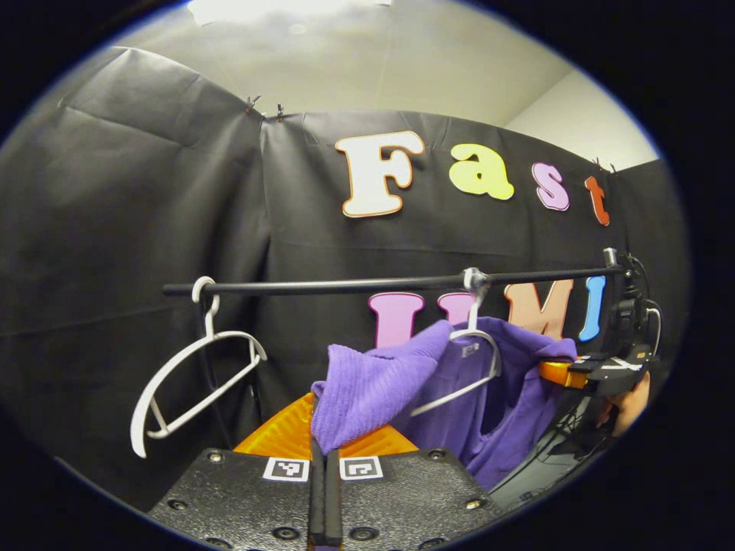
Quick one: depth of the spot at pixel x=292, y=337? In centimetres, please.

60.9 centimetres.

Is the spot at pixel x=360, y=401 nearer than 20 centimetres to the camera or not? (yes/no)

Yes.

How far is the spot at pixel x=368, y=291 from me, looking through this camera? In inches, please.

10.9 inches.

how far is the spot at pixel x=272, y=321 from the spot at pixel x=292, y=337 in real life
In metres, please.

0.071 metres.

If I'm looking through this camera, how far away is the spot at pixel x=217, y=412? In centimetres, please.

25.6 centimetres.

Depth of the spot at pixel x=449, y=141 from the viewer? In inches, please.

25.7 inches.

